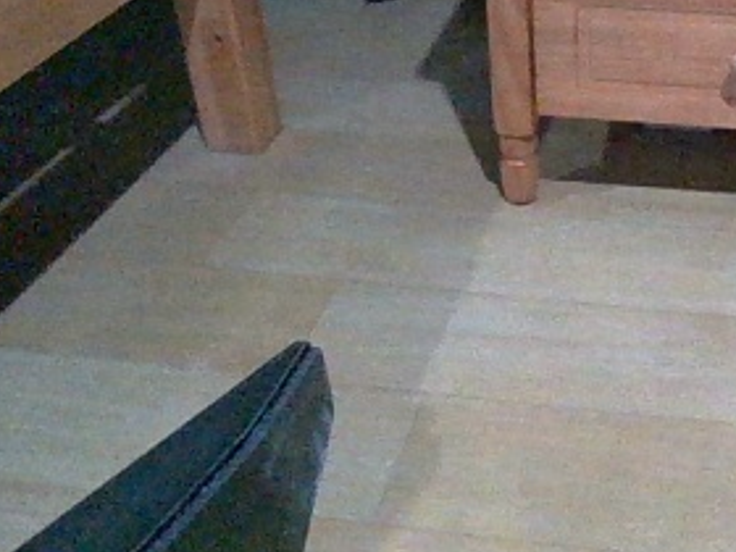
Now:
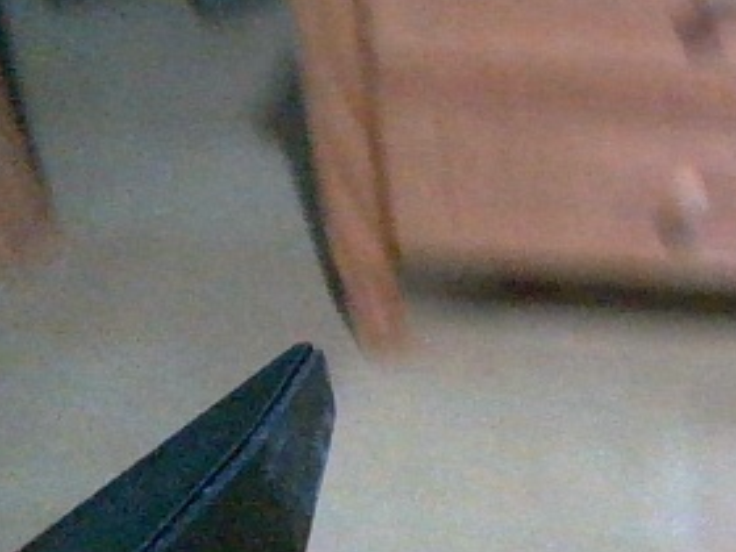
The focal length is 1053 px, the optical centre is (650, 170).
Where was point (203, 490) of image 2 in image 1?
on the gripper
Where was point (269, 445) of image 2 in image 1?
on the gripper
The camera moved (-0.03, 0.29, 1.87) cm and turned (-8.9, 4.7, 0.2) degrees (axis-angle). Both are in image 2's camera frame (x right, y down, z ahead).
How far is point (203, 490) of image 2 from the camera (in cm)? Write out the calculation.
Same point in image 1: it moves with the camera, so can't triangulate
Depth ≈ 7.8 cm
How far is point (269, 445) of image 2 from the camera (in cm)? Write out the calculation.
Same point in image 1: it moves with the camera, so can't triangulate
Depth ≈ 8.7 cm
